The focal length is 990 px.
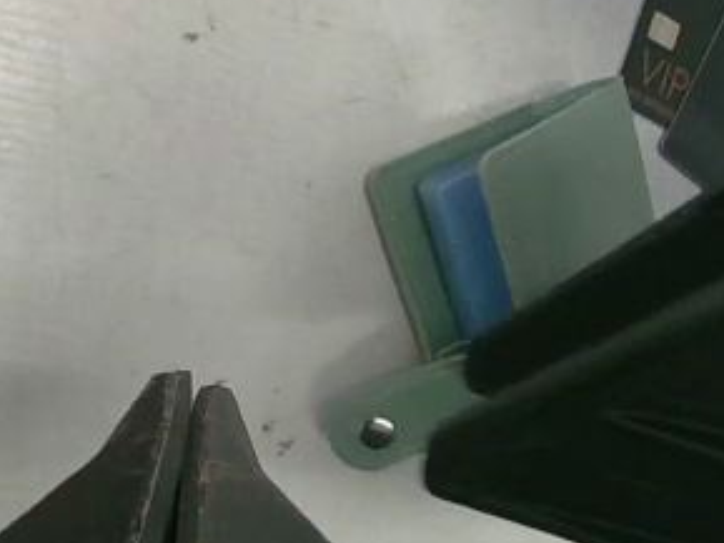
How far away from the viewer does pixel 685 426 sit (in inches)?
6.55

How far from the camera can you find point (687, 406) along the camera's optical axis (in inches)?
6.52

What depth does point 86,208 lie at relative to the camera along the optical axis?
230 millimetres

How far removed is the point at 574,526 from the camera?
0.574ft

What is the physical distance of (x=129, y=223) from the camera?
0.235 metres

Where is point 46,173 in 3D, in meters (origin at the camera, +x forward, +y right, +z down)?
(0.224, -0.074, -0.023)

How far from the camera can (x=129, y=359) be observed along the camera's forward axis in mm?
238

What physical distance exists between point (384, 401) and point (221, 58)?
0.098m

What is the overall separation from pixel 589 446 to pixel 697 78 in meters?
0.184

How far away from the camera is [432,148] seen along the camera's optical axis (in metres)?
0.273

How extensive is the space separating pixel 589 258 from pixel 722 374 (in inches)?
4.83

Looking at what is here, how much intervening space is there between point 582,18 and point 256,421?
0.492 ft

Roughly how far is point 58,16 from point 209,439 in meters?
0.144

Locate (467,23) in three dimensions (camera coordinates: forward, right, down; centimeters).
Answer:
(27.8, 2.8, -6.8)

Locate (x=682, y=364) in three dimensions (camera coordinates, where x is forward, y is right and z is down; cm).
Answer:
(16.4, 5.0, 1.5)

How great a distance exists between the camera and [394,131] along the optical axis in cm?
27.0

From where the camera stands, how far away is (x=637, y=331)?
16.9cm
